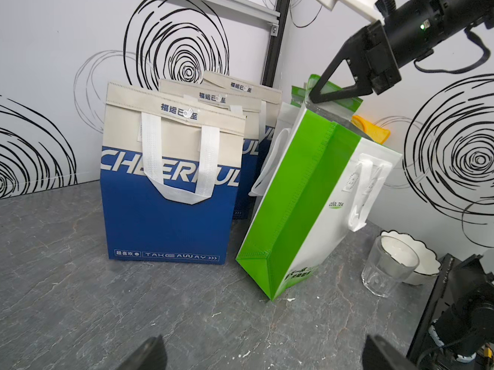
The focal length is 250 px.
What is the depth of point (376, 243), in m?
0.514
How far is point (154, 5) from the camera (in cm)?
57.9
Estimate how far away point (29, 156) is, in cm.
53.5
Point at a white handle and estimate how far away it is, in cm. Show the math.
Pixel: (269, 168)
Endpoints: (255, 196), (287, 128)
Apparent size = √((287 − 255)² + (196 − 128)²) = 75 px
True size ≈ 12.1 cm
Depth = focal length × true size / apparent size = 250 × 12.1 / 75 = 40.3 cm
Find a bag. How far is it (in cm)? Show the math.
Pixel: (169, 186)
Endpoints: (159, 260), (177, 97)
Apparent size = √((177 − 159)² + (260 − 97)²) = 164 px
True size ≈ 25.4 cm
Depth = focal length × true size / apparent size = 250 × 25.4 / 164 = 38.7 cm
